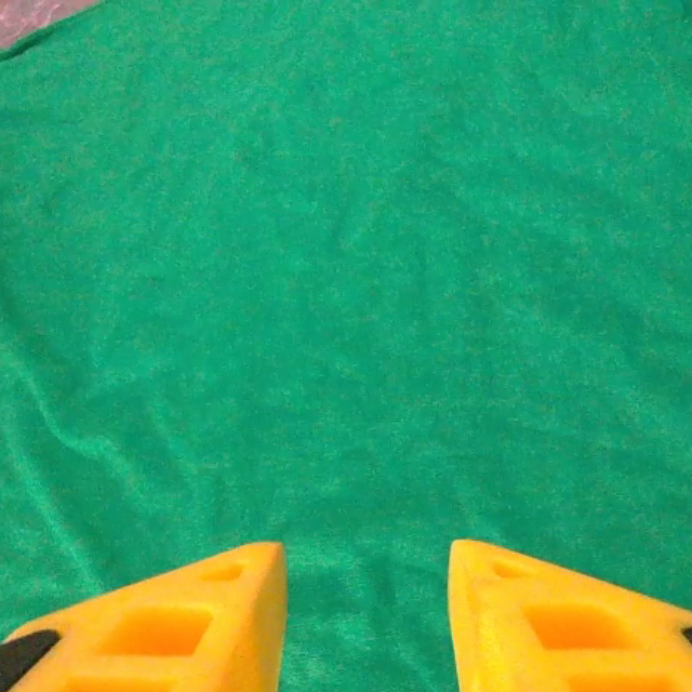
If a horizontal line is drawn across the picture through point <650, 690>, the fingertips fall above it.
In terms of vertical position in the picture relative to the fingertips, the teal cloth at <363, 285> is further up.
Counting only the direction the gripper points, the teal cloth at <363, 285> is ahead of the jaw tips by 15.4 cm.
